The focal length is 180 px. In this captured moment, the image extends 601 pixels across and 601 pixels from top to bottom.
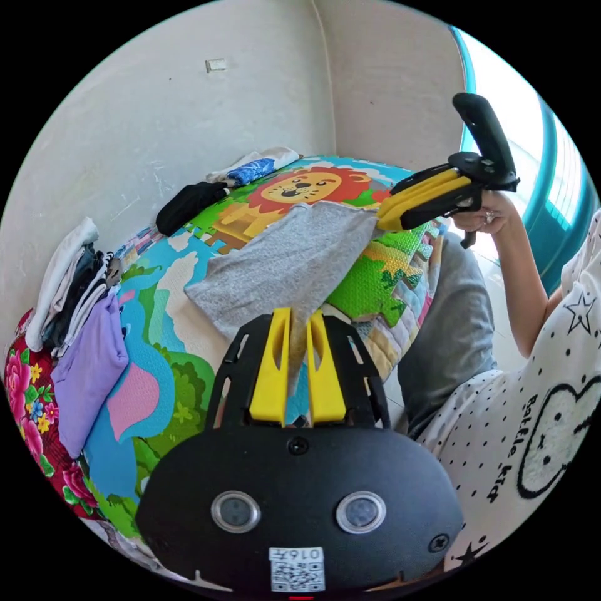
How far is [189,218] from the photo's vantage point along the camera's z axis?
19.71 inches

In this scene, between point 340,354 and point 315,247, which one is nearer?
point 340,354

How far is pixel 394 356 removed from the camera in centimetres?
23.5

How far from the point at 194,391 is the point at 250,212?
44.8 centimetres

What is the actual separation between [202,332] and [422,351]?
462 mm

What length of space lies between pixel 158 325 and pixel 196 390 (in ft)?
0.557

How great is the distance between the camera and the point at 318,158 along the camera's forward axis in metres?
0.710

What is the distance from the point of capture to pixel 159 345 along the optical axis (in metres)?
0.244

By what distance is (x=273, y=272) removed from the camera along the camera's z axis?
263 mm

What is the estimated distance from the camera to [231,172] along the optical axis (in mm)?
590

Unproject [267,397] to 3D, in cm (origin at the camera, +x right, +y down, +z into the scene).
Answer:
(-1.4, 3.7, 6.6)

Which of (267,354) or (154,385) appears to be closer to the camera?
(267,354)

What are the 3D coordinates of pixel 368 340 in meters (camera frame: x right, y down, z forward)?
(0.091, 0.047, 0.231)

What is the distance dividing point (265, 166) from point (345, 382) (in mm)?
876

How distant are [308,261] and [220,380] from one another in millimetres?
226

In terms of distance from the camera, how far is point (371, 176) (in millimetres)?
487

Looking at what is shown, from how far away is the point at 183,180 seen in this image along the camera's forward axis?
62.7 cm

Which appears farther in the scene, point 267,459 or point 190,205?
point 190,205

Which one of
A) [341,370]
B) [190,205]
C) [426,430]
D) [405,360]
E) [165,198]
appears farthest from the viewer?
[165,198]

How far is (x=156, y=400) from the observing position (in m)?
0.190

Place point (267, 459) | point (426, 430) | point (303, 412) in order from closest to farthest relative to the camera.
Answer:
point (267, 459)
point (303, 412)
point (426, 430)

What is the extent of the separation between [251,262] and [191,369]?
7.50 inches

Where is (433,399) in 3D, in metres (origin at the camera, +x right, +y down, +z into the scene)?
(0.296, 0.209, 0.298)
